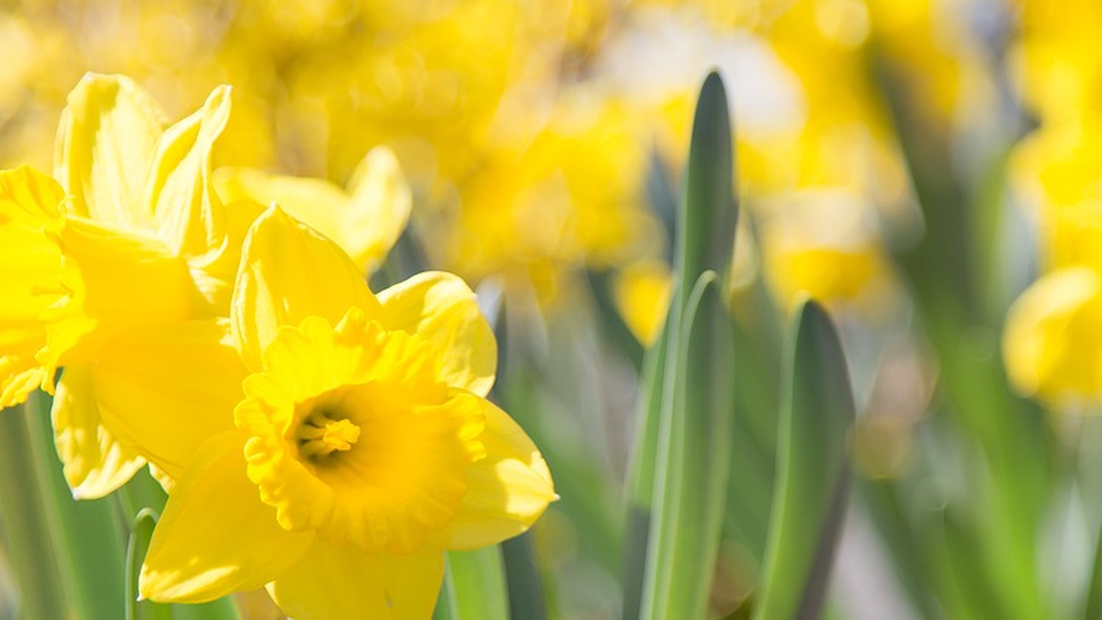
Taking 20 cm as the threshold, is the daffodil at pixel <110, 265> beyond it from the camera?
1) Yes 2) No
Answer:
1)
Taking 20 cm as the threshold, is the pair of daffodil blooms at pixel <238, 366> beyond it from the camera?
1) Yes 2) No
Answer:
1)
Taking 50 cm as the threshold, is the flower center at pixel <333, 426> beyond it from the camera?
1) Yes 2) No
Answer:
2)
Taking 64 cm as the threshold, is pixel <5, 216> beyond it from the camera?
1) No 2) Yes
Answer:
1)
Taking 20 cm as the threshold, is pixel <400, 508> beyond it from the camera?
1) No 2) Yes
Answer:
2)
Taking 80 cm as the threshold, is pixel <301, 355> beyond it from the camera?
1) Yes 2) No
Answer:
2)
